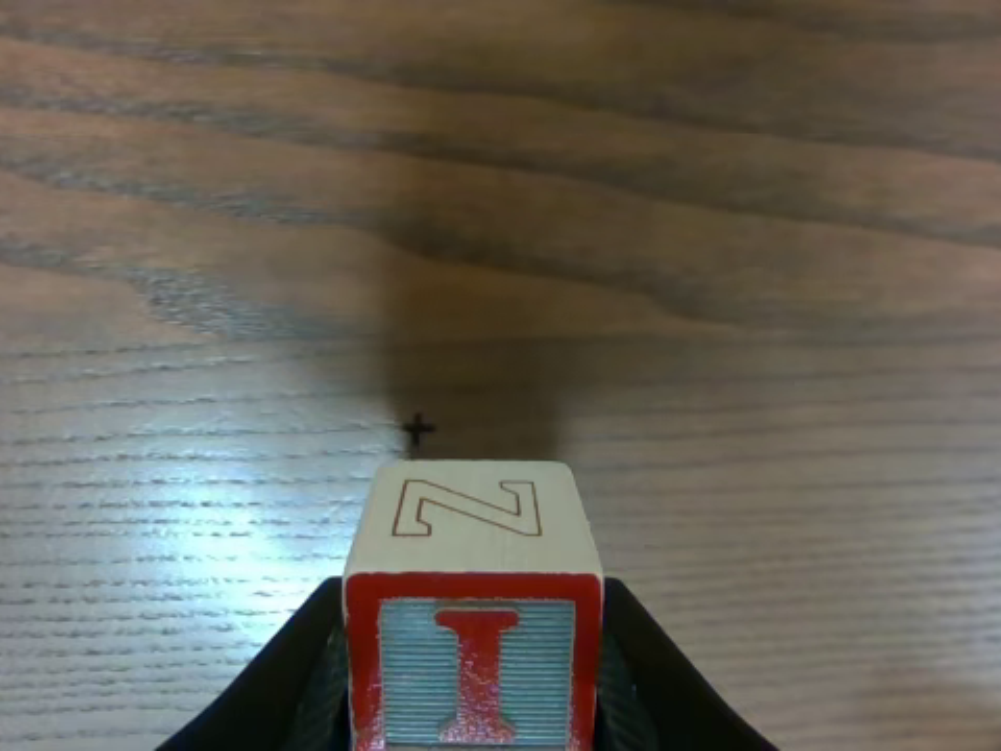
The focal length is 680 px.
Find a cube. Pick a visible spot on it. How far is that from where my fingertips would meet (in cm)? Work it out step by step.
Where the fingertips would meet: at (458, 615), depth ≈ 9.5 cm
Cube: at (472, 570), depth ≈ 7.6 cm
Forward = object depth - fingertip depth = 7.6 - 9.5 = -1.9 cm
Right of the fingertips ≈ 0.2 cm
Down from the fingertips ≈ -1.2 cm
Distance = sqrt(forward^2 + right^2 + down^2) = sqrt((-1.9)^2 + 0.2^2 + (-1.2)^2) = 2.3 cm
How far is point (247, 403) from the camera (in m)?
0.126
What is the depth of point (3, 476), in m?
0.127
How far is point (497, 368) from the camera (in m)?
0.127
